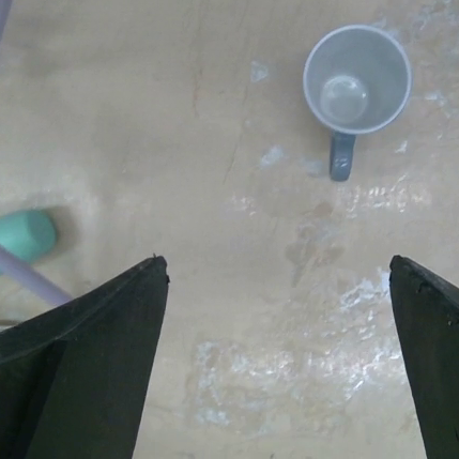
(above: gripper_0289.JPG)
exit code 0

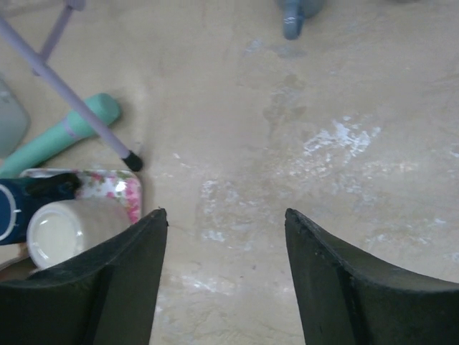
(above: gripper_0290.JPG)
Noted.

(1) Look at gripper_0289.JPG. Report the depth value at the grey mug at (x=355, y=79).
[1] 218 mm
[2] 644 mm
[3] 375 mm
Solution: [3] 375 mm
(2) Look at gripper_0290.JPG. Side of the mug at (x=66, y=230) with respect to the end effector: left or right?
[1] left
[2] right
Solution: [1] left
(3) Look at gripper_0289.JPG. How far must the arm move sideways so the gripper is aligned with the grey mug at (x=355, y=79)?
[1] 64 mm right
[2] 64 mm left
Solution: [1] 64 mm right
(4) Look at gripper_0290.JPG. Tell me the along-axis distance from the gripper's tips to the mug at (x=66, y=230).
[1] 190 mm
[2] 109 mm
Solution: [2] 109 mm
